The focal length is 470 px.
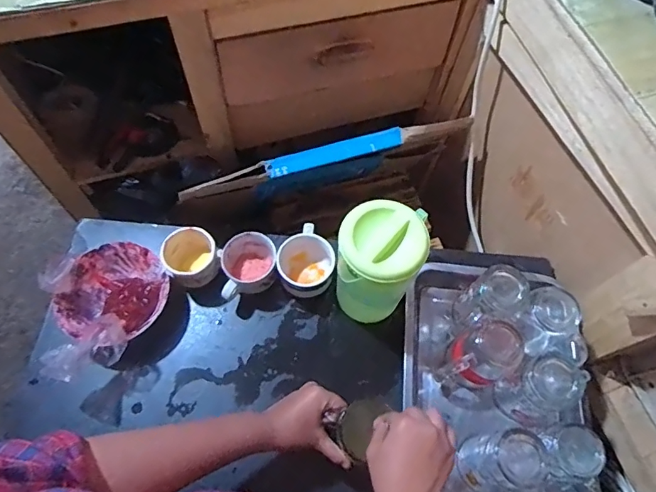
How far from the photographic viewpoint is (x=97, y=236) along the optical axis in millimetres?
799

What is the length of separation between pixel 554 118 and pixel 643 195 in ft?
0.606

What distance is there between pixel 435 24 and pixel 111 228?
2.149 feet

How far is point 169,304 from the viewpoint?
28.06 inches

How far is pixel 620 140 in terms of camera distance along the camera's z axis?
1.872ft

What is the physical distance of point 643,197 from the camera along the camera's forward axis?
0.557 m

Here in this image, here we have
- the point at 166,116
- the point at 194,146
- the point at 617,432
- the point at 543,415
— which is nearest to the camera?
the point at 543,415

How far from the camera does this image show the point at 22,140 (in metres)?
0.749

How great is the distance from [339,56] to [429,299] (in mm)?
438

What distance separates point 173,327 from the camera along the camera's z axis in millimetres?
718

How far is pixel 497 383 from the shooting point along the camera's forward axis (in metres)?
0.682

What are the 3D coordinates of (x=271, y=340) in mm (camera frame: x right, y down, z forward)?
(-86, 145, 719)

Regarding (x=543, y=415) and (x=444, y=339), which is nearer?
(x=543, y=415)

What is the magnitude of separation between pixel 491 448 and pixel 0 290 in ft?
5.454

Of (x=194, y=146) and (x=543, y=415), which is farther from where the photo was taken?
(x=194, y=146)

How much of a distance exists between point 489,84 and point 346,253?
0.479 metres

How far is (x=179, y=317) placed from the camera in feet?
2.372

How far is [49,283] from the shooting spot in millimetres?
657

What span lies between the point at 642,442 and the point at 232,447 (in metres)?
0.617

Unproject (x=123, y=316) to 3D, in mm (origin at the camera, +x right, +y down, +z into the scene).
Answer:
(-293, 102, 678)

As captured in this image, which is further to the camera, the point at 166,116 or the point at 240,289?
the point at 166,116

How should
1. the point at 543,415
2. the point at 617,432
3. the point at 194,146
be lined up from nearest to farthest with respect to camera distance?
the point at 543,415 < the point at 617,432 < the point at 194,146

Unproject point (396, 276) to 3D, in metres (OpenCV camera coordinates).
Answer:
(0.081, 0.036, 0.552)
